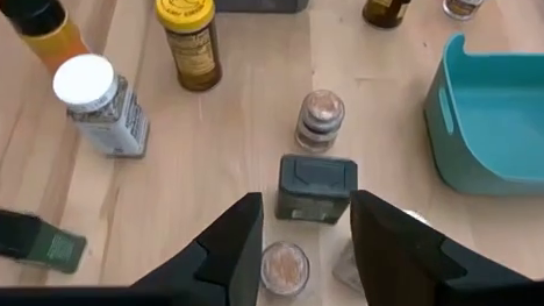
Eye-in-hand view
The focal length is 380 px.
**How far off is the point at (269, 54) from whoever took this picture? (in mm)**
Roughly 421 millimetres from the viewpoint.

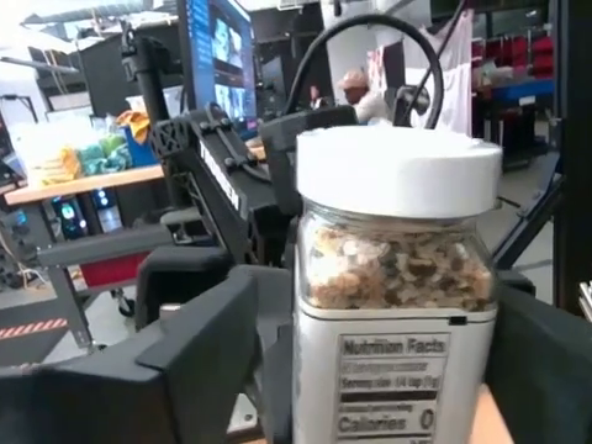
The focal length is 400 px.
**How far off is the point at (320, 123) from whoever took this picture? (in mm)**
Roughly 249 millimetres from the viewpoint.

